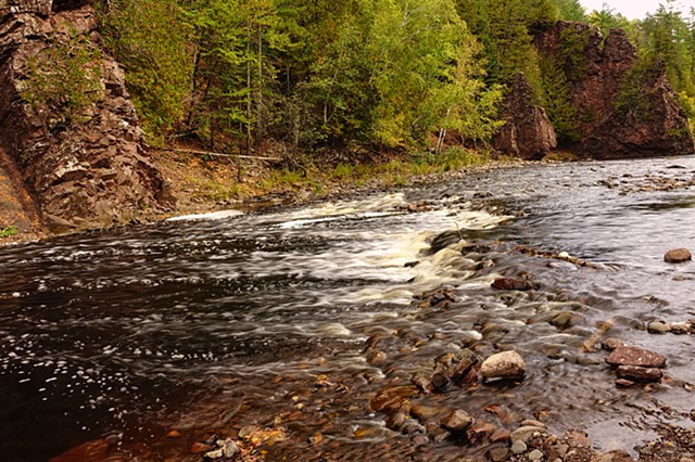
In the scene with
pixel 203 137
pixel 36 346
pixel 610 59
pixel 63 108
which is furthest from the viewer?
pixel 610 59

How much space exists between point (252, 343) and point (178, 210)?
14.7 metres

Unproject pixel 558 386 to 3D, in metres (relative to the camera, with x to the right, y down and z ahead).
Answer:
(1.84, 1.36, 3.68)

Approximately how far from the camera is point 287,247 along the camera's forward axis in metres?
11.2

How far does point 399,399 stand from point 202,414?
70.7 inches

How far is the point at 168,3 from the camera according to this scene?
2009cm

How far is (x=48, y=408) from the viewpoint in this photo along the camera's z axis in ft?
13.3

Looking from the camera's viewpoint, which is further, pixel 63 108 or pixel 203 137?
pixel 203 137

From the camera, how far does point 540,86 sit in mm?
58250

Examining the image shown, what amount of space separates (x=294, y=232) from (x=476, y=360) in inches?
375

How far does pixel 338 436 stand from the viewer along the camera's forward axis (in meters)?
3.41

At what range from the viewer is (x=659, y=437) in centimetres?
286

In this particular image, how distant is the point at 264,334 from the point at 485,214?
973 cm

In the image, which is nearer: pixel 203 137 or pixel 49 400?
pixel 49 400

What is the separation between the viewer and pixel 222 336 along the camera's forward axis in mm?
5656

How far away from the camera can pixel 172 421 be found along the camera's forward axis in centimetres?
378

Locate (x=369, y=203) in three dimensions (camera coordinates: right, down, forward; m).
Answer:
(1.01, -1.26, 19.19)

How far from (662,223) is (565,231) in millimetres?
2082

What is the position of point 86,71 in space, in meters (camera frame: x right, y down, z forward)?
(-10.19, -6.25, 16.48)

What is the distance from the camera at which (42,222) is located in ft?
46.9

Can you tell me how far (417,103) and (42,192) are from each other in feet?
93.8

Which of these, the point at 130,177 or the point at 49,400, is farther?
the point at 130,177

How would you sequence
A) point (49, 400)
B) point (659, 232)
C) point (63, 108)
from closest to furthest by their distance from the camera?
1. point (49, 400)
2. point (659, 232)
3. point (63, 108)
